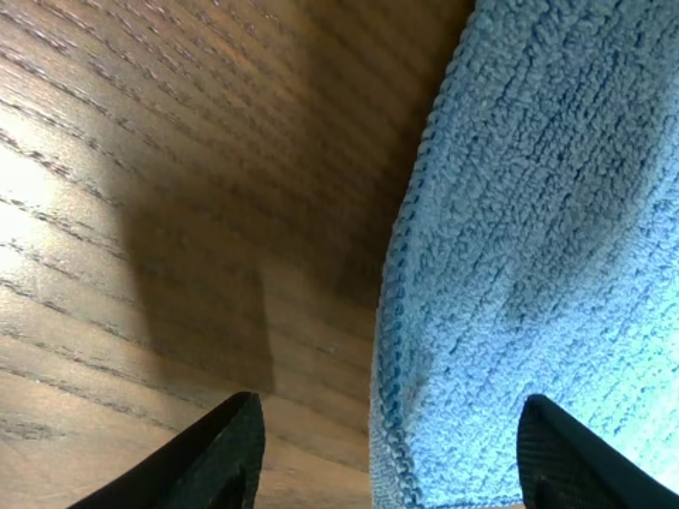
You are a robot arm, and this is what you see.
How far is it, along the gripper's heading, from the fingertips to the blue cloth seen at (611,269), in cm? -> 3.7cm
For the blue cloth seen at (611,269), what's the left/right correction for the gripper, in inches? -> right by 2.4in
